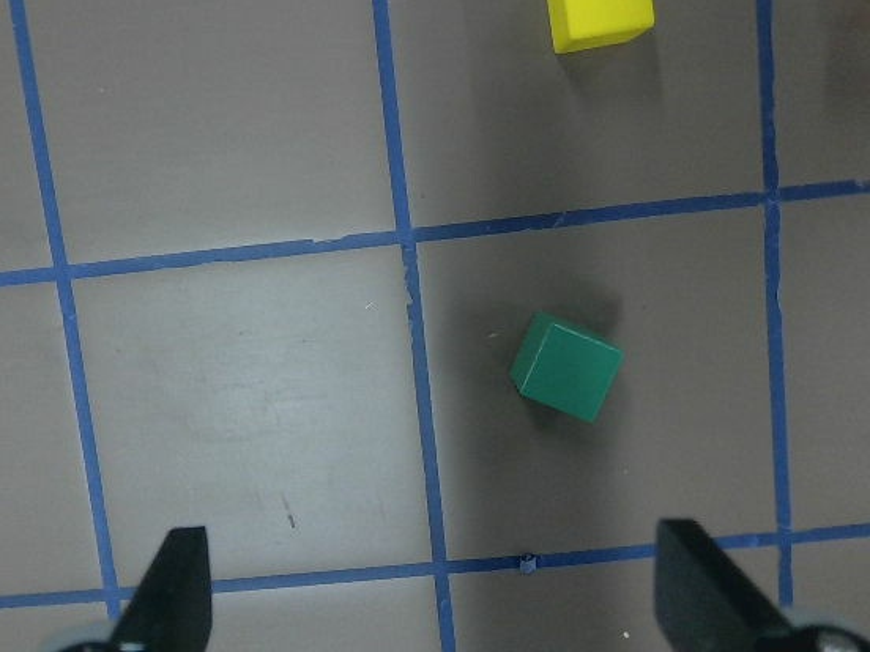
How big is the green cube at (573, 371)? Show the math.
Actual span ≈ 6.0 cm
Edges: (520, 348), (608, 386)
Span in pixels = √((608 − 520)² + (386 − 348)²) = 96 px
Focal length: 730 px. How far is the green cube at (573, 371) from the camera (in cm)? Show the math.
Distance from the camera = focal length × actual span ÷ span in pixels = 730 × 6.0 ÷ 96 = 45.6 cm
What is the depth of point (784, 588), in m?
0.515
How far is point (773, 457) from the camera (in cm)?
50.4
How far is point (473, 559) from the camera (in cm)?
52.1
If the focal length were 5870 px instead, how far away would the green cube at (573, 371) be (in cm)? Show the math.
Distance from the camera = focal length × actual span ÷ span in pixels = 5870 × 6.0 ÷ 96 = 366.9 cm
